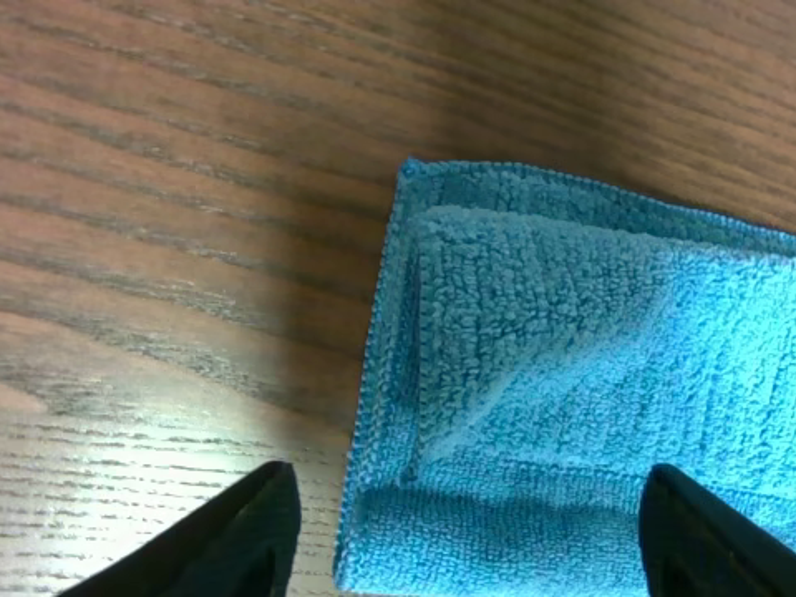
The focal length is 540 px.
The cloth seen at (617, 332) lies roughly 5.7 cm from the fingertips.
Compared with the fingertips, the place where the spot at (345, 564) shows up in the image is lower.
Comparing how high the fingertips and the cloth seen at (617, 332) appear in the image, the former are lower.
